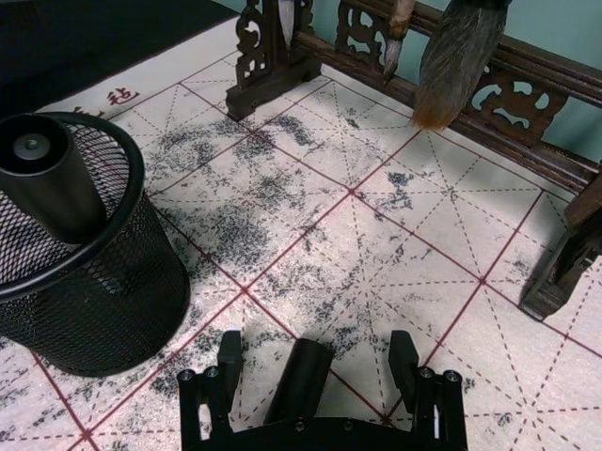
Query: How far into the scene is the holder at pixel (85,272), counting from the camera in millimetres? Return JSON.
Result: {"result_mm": 128}
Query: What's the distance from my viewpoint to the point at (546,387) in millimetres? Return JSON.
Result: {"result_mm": 186}
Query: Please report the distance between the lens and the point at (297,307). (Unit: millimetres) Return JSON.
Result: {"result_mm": 211}
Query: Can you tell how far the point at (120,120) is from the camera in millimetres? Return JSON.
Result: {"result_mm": 305}
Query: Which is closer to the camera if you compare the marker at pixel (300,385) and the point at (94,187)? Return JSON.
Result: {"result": "point at (94,187)"}
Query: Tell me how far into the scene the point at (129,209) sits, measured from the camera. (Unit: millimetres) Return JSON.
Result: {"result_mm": 131}
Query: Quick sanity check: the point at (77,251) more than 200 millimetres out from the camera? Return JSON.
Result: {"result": false}
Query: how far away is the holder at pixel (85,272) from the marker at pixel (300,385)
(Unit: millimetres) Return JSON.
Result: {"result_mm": 103}
